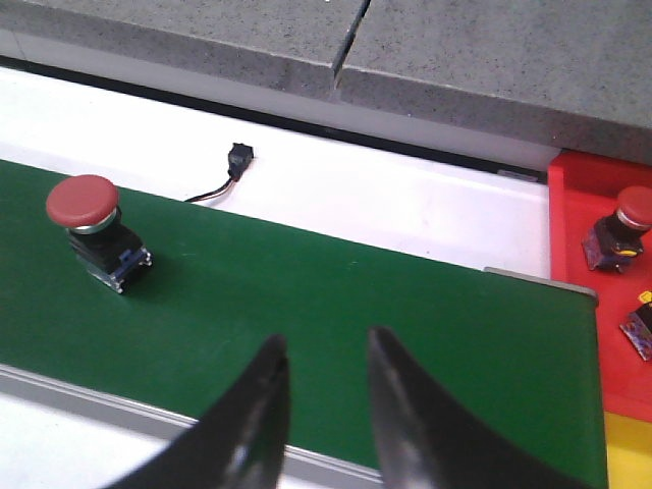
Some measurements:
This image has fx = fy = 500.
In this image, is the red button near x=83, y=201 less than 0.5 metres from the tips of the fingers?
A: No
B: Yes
B
